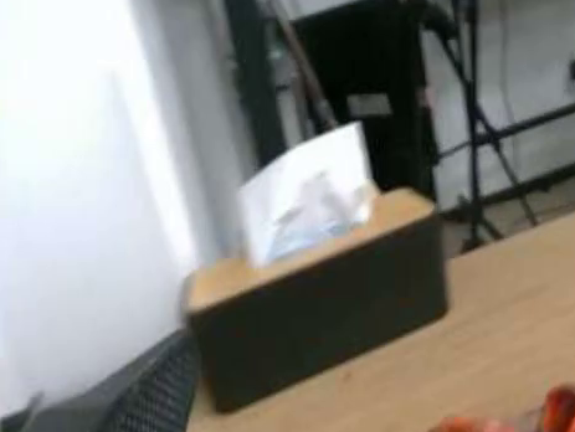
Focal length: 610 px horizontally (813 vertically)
**Question:** Which is closer to where the photo was taken from, the point at (x=56, y=422) or the point at (x=452, y=344)?
**Answer:** point at (x=56, y=422)

**Question:** dist the point at (x=126, y=337) to the point at (x=22, y=255)? Use meters. Round it.
**Answer:** 0.10

**Question:** How far from the camera would you say the point at (x=491, y=307) is? Use meters. Round it.
**Answer:** 0.53

